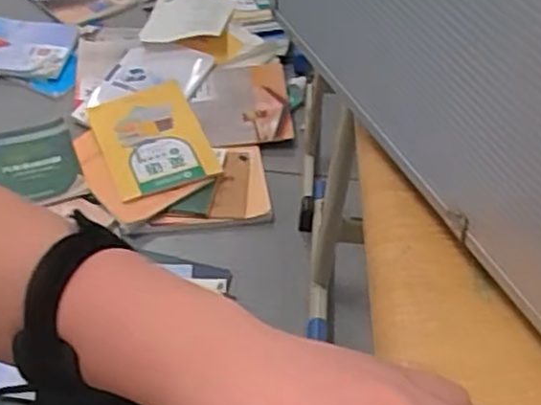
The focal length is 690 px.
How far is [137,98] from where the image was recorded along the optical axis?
138.7cm

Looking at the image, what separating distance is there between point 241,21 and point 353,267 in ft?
2.24

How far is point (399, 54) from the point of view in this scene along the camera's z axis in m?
0.76

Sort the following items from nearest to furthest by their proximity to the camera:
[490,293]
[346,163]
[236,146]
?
1. [490,293]
2. [346,163]
3. [236,146]

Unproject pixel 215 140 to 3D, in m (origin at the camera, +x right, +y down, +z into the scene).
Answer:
(-0.112, -0.128, 1.425)

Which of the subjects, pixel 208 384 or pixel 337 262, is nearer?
pixel 208 384

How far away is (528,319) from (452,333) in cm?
4.0

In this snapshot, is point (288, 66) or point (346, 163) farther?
point (288, 66)

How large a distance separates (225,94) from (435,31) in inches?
30.68

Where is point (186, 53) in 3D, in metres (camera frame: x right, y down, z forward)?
(-0.178, -0.316, 1.466)

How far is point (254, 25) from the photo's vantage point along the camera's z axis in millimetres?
1523

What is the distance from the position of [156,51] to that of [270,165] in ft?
1.15

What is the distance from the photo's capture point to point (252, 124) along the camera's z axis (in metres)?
1.42

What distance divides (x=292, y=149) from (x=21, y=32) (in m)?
0.66

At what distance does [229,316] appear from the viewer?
0.977 feet

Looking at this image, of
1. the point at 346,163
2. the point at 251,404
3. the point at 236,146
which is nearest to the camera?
the point at 251,404

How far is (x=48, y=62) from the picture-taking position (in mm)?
1450

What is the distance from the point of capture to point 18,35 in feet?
4.90

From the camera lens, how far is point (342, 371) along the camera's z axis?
28.0cm

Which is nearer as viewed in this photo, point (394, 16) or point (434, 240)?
point (434, 240)

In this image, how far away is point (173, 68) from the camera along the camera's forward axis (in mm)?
1450

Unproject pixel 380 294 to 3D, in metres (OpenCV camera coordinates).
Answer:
(0.059, 0.050, 0.375)
